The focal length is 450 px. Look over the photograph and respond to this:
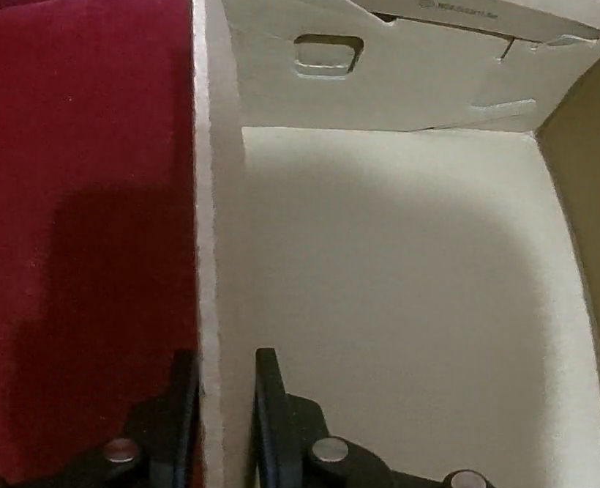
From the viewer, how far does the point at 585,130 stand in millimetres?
218

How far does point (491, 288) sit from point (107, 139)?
212 mm

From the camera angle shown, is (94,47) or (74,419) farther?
(94,47)

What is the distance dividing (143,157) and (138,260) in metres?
0.057

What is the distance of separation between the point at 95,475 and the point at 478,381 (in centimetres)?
17.7

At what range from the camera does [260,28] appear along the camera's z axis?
0.169 metres

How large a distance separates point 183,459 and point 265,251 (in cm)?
13.3

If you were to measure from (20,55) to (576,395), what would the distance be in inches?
15.45

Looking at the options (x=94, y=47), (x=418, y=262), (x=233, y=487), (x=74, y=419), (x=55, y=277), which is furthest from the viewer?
(x=94, y=47)

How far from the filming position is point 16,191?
0.197 m

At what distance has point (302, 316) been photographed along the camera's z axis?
0.634ft

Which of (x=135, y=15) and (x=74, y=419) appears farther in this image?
(x=135, y=15)

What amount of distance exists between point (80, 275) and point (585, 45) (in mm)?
274

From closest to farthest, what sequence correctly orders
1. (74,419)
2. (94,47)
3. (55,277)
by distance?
(74,419), (55,277), (94,47)

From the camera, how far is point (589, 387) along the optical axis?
20.3cm

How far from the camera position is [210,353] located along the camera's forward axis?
7.3cm

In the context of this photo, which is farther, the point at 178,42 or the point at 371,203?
the point at 178,42

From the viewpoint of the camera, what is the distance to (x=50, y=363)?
16.6 centimetres

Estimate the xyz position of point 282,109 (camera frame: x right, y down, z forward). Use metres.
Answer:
(-0.007, -0.066, 0.218)

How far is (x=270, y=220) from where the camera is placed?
0.684 feet

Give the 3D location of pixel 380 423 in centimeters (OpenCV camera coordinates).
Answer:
(3.6, 7.6, 18.1)

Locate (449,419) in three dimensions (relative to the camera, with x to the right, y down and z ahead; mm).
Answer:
(70, 77, 186)

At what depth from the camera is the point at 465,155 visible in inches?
9.60
